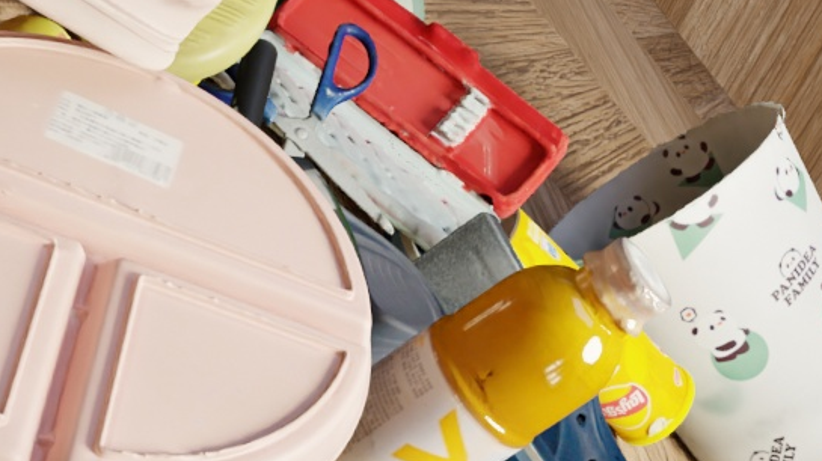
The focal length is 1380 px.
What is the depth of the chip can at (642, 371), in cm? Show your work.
Edges: (508, 231), (687, 415)
Physical span across the view ~ 18.4 cm
Span in the image = sqrt((687 - 508)**2 + (415 - 231)**2) = 257 px
Depth = focal length * physical span / span in the image = 1380 * 18.4 / 257 = 98.8 cm
